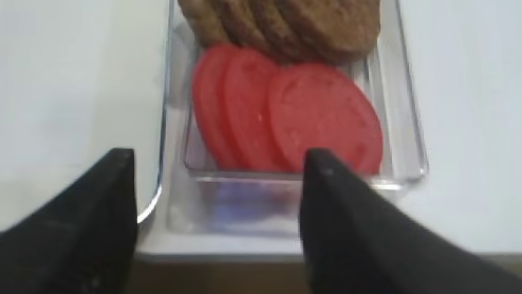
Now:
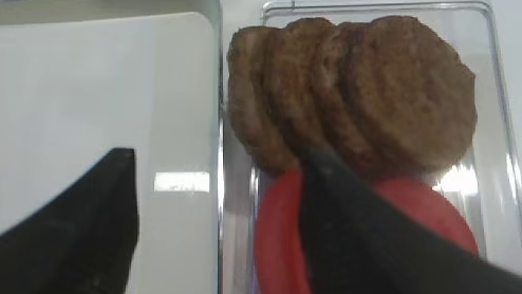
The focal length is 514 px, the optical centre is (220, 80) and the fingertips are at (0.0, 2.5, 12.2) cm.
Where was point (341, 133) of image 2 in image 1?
[269, 18]
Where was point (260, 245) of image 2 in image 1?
[197, 87]
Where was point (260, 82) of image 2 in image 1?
out of view
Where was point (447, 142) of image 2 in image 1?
[355, 37]
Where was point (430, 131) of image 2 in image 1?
[341, 27]
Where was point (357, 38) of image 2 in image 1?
out of view
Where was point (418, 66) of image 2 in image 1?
out of view
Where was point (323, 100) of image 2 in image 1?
out of view
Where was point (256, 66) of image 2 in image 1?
out of view
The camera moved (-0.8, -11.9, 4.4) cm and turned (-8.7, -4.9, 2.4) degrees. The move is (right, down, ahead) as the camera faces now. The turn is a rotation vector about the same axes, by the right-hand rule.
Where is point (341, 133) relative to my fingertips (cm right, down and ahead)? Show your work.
Same point in image 1: (269, 18)
Lens distortion: small
With the camera's turn undone = (269, 18) rotated by (8.7, 4.9, -2.4) degrees = (312, -68)
Disparity in y = -68 − 133 = -201 px
Pixels from centre = -68 − 80 = -148 px
Depth = (focal length × move down − pixels from centre × move ahead) ÷ disparity = (514 × (-11.9) − (-148) × 4.4) ÷ (-201) = (-6116.6 − (-651.2)) ÷ (-201) = -5465.4 ÷ (-201) = 27.2 cm
Right of the camera = (x − centre x) × depth ÷ focal length = (341 − 220) × 27.2 ÷ 514 = 6.4 cm
Down from the camera = (y − centre y) × depth ÷ focal length = (133 − 80) × 27.2 ÷ 514 = 2.8 cm
Offset = (right, down, depth) − fingertips = (6.4, 2.8, 27.2) − (0.0, 2.5, 12.2) = (6.4, 0.3, 15.0) cm
Between the fingers? no
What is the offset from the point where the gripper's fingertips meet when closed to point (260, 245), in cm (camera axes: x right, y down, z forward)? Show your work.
Same point in image 1: (197, 87)
Lens distortion: small
With the camera's turn undone = (197, 87) rotated by (8.7, 4.9, -2.4) degrees = (240, 9)
Disparity in y = 9 − 245 = -236 px
Pixels from centre = 9 − 80 = -71 px
Depth = (focal length × move down − pixels from centre × move ahead) ÷ disparity = (514 × (-11.9) − (-71) × 4.4) ÷ (-236) = (-6116.6 − (-312.4)) ÷ (-236) = -5804.2 ÷ (-236) = 24.6 cm
Right of the camera = (x − centre x) × depth ÷ focal length = (260 − 220) × 24.6 ÷ 514 = 1.9 cm
Down from the camera = (y − centre y) × depth ÷ focal length = (245 − 80) × 24.6 ÷ 514 = 7.9 cm
Offset = (right, down, depth) − fingertips = (1.9, 7.9, 24.6) − (0.0, 2.5, 12.2) = (1.9, 5.4, 12.4) cm
Between the fingers? no
